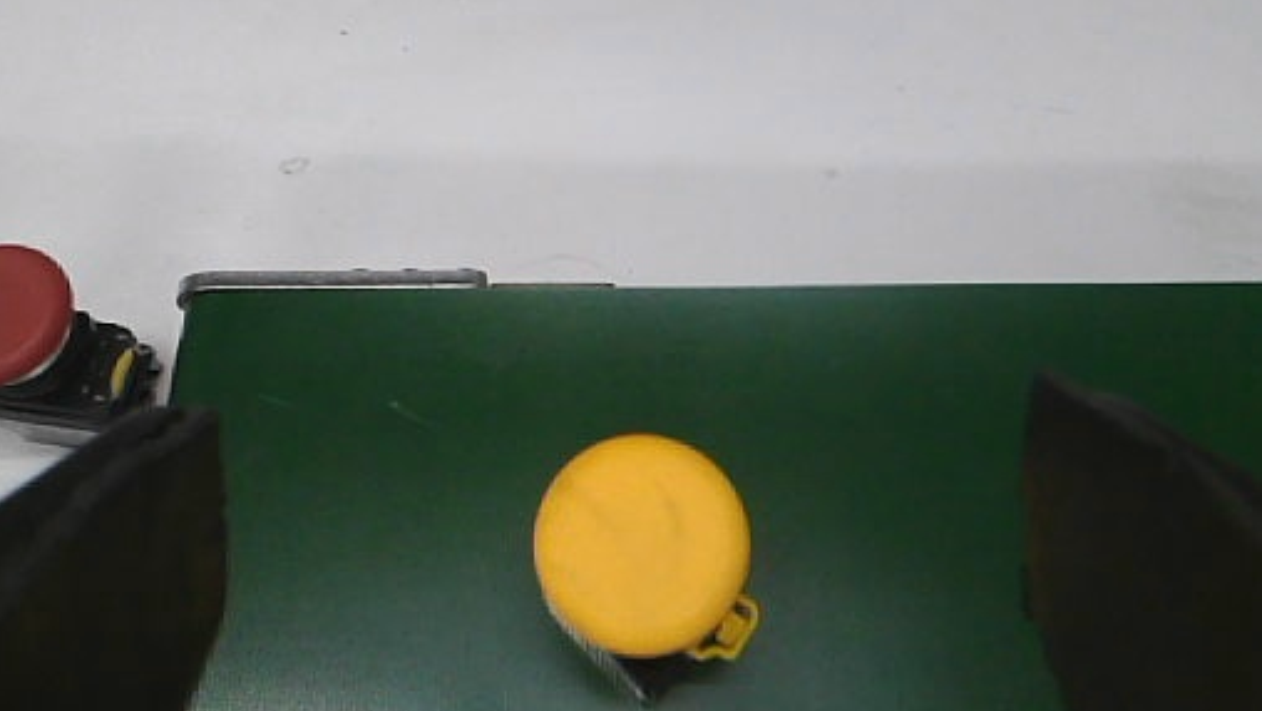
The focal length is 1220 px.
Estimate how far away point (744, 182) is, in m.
0.41
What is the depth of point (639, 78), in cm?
42.4
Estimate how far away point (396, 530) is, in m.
0.29
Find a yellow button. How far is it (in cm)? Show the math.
Position in the image: (642, 533)
Edges: (642, 436), (642, 655)
Span in the image = 655 - 436 = 219 px
Actual span: about 4.2 cm
Depth = focal length * actual span / span in the image = 1220 * 4.2 / 219 = 23.4 cm
